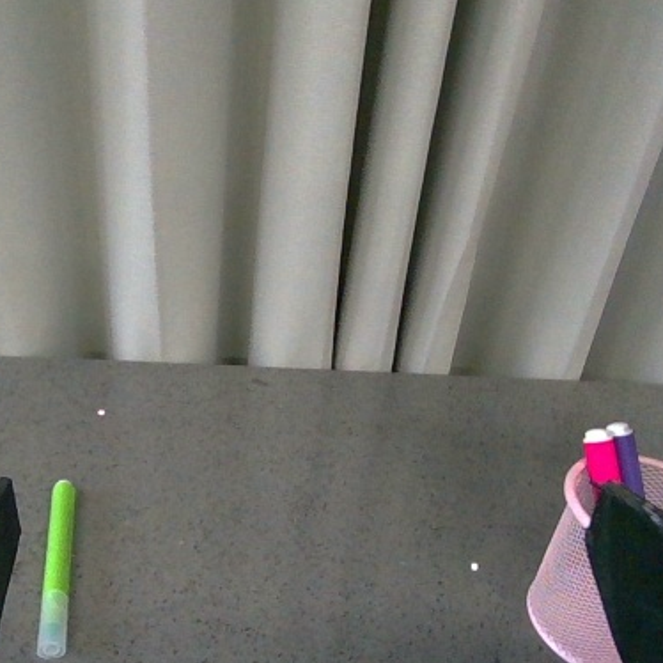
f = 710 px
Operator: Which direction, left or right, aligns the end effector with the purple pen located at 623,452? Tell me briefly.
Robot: From what I can see, right.
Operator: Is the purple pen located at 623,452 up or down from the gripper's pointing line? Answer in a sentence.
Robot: Move the gripper down.
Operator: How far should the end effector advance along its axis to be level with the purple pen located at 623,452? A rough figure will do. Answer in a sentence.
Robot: I'd say 22 cm.
